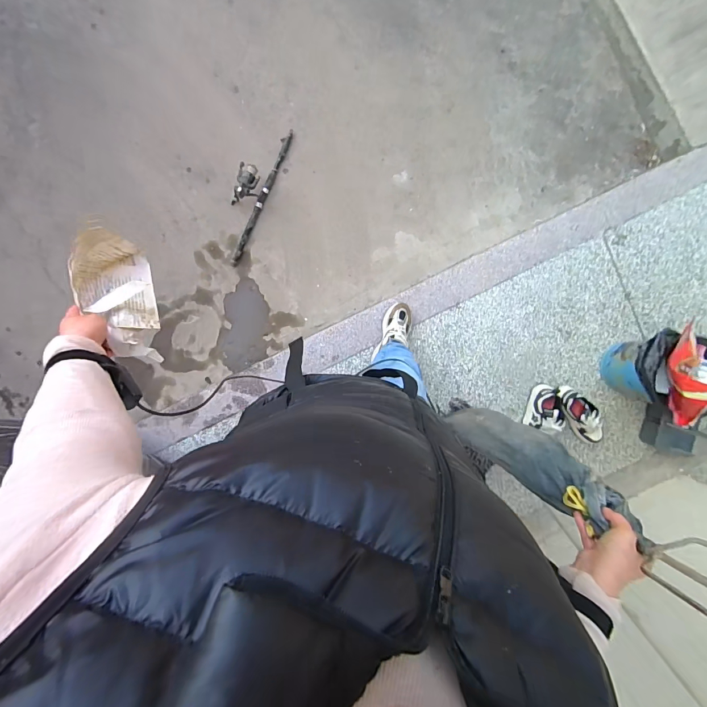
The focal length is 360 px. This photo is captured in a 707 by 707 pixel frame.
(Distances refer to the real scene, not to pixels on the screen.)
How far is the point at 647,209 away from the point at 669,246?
0.157 metres

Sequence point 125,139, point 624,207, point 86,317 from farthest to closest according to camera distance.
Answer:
point 125,139 → point 624,207 → point 86,317

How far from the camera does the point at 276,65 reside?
1.336 metres

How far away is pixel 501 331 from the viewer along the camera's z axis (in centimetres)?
130.6

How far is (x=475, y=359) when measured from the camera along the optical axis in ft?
4.330

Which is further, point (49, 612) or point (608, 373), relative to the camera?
point (608, 373)

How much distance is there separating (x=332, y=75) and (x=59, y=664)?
5.468 feet

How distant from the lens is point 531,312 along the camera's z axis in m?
1.303

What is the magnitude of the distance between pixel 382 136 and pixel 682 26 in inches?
43.50

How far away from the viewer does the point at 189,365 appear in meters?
1.483

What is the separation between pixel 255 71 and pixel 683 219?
164.3cm

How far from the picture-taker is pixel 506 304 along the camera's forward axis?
129.5 centimetres

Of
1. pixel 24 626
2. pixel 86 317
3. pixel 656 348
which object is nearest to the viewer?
pixel 24 626

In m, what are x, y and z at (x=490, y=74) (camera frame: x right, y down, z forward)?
(0.515, -1.046, 1.350)

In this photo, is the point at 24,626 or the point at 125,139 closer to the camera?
the point at 24,626

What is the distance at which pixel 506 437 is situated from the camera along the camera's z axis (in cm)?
81.2

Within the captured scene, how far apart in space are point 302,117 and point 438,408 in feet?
3.966

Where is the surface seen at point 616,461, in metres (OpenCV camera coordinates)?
(1.001, 0.411, 1.368)

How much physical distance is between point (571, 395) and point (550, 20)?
1.384 m

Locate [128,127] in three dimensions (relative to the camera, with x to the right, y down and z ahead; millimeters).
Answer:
(-871, -875, 1395)

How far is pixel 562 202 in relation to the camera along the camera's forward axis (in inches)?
54.22

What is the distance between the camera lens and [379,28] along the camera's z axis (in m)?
1.318

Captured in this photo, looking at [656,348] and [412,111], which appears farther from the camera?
[412,111]
